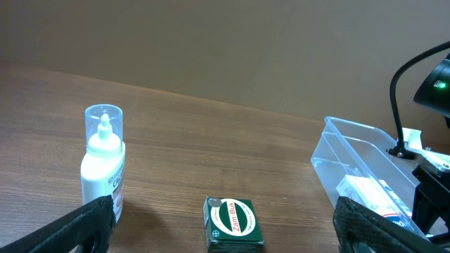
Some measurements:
Input: How long is a straight line from the fingertips to the small green Zam-Buk box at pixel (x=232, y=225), in cm? A rough figure will do.
Output: 18 cm
